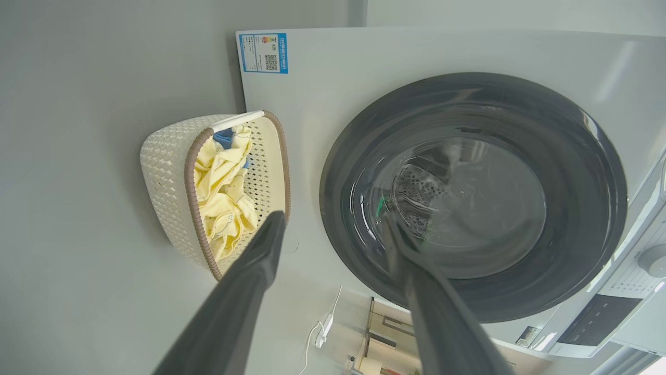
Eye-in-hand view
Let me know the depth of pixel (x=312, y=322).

Roughly 133.0 cm.

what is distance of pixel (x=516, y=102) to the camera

Roughly 32.5 cm.

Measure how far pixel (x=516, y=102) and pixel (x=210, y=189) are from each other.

Roughly 47.7 cm.

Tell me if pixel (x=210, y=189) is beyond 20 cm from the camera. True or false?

True.

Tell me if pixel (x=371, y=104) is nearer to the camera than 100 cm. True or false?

True.

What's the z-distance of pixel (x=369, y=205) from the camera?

Roughly 51.3 cm.

